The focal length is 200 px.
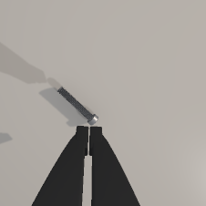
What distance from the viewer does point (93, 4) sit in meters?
0.146

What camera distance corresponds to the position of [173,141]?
0.182 m

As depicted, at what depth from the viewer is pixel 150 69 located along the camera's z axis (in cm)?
16.3

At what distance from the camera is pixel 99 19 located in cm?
14.9

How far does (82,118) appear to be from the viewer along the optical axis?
16.6 centimetres

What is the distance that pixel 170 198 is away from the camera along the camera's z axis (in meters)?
0.198

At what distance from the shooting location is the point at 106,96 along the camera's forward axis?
0.538 ft
